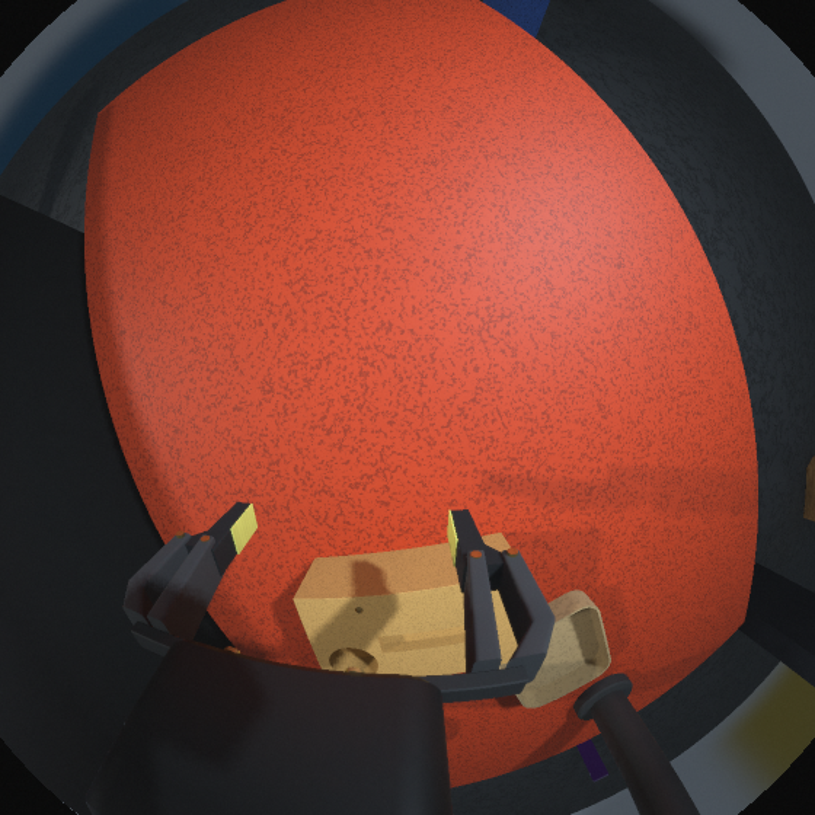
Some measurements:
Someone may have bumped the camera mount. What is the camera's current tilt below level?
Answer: 87 degrees.
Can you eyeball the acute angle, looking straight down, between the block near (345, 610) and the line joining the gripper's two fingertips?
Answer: 9 degrees.
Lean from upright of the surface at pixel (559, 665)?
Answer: 90 degrees.
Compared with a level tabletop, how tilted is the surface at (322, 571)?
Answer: 90 degrees.
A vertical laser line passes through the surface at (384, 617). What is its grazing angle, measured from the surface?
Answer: 90 degrees.
